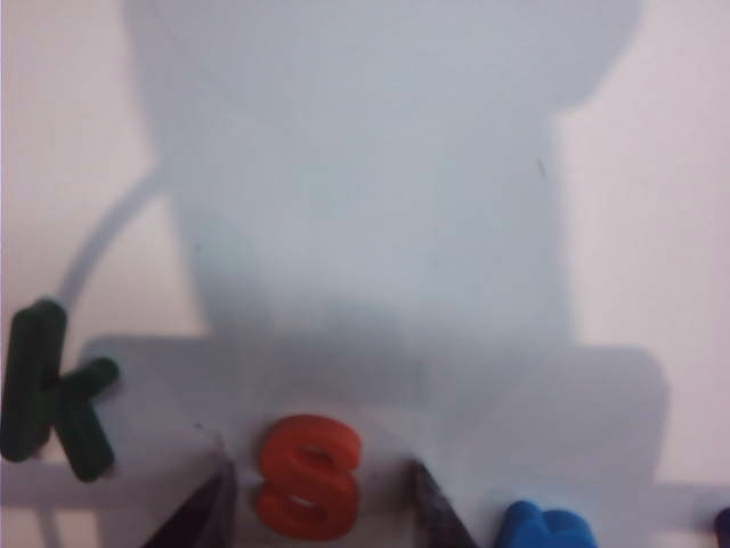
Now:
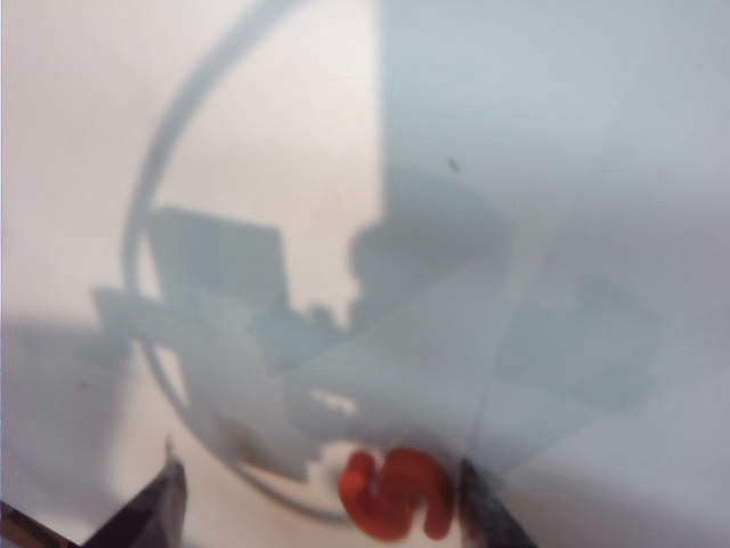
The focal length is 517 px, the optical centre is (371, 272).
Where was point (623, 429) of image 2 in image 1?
out of view
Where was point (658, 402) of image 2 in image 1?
out of view
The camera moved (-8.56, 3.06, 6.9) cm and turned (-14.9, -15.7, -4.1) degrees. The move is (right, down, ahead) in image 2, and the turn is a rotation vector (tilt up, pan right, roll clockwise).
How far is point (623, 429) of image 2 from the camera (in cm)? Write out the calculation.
Match in image 1: out of view, so can't triangulate
Depth by eye ≈ 8.5 cm
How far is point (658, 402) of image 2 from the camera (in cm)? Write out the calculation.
Match in image 1: out of view, so can't triangulate
Depth by eye ≈ 8.1 cm
